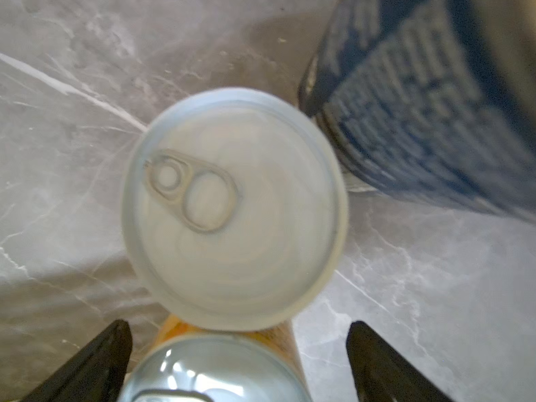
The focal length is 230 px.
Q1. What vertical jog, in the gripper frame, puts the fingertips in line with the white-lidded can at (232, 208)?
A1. up 0.052 metres

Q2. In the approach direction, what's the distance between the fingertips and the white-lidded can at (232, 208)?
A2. 0.005 metres

